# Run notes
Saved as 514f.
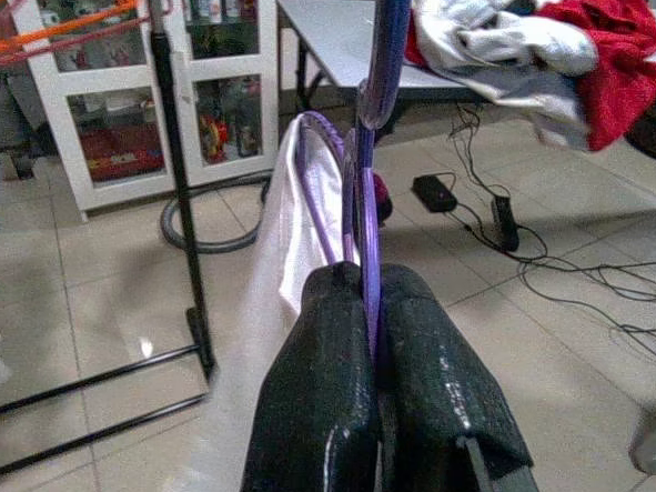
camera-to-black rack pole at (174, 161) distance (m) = 0.717
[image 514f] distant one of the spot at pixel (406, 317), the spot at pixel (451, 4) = spot at pixel (451, 4)
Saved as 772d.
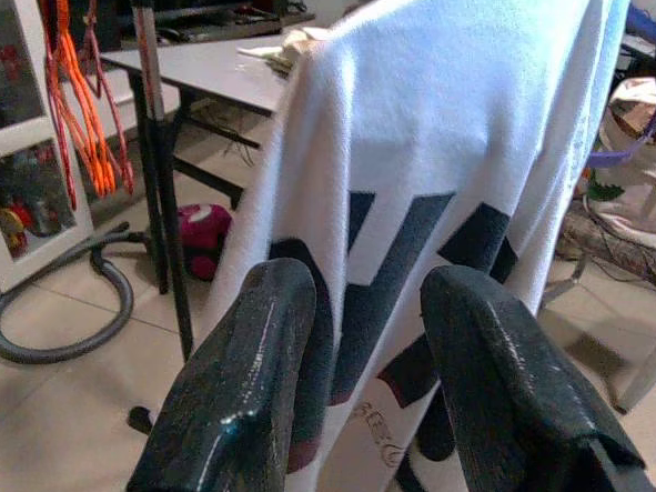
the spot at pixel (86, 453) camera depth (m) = 0.887
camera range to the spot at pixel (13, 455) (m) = 0.877
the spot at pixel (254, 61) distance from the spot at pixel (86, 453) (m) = 0.889
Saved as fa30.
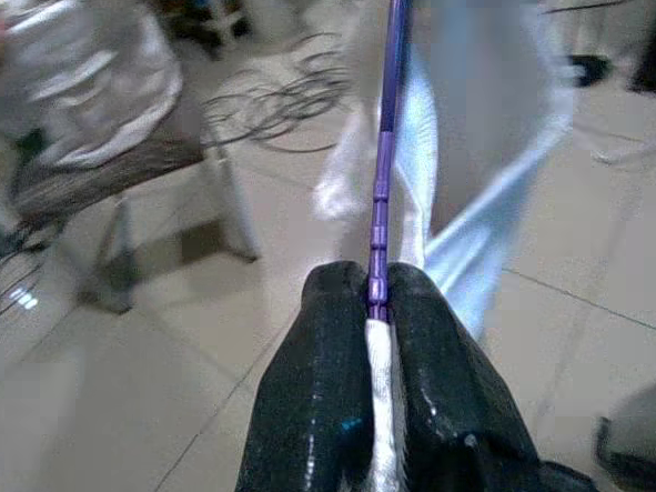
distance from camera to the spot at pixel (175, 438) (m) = 0.904
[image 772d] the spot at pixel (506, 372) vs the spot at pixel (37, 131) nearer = spot at pixel (506, 372)
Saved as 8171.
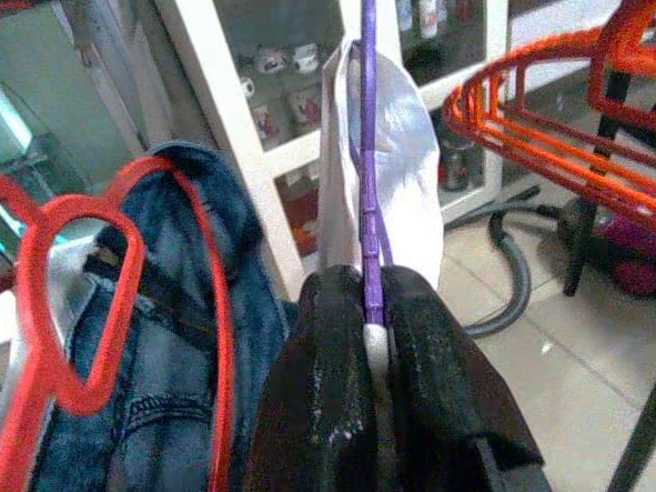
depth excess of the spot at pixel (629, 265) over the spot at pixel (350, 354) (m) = 0.887
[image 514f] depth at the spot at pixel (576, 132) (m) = 0.606
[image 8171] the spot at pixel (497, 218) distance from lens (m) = 1.158
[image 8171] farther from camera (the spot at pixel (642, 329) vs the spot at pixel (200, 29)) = spot at pixel (642, 329)
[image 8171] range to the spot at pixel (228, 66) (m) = 0.744
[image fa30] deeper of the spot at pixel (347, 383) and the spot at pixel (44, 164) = spot at pixel (44, 164)
